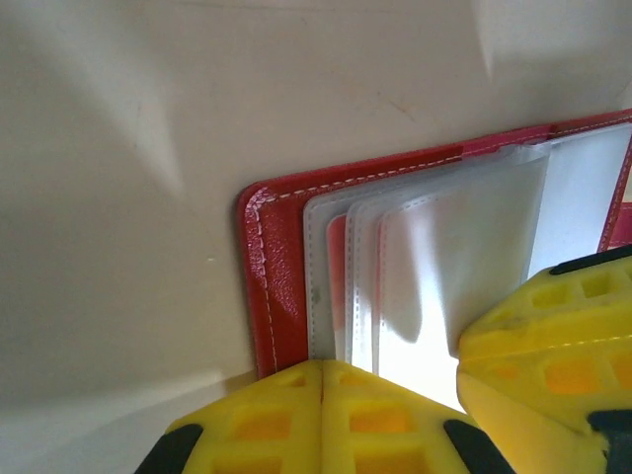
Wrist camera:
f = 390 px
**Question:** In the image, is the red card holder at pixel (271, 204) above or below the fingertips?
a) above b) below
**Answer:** a

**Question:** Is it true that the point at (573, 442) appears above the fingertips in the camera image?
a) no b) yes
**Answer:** a

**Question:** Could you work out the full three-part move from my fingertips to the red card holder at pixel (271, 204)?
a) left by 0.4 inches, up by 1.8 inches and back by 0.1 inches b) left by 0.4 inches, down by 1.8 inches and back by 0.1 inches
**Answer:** a

